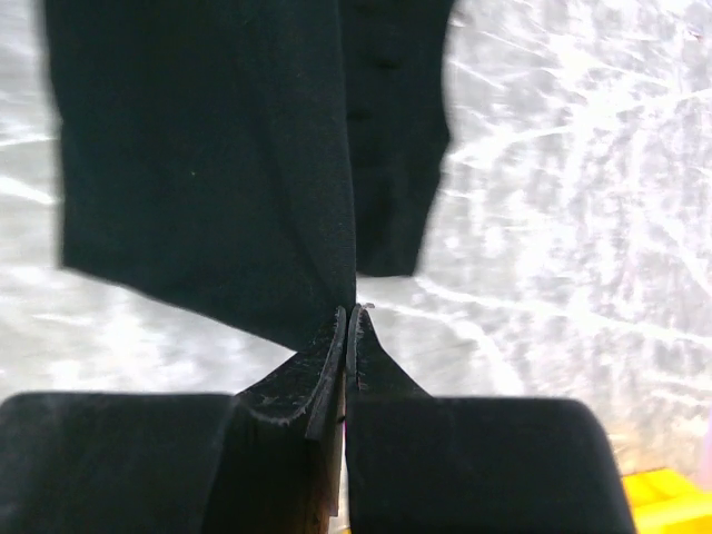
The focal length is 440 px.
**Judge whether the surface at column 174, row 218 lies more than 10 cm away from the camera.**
yes

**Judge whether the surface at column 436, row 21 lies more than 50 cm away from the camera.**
no

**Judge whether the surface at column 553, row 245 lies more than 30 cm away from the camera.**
yes

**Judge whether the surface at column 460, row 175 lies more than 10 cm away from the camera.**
yes

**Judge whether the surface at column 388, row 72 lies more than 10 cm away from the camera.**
yes

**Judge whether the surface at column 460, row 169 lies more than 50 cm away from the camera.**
no

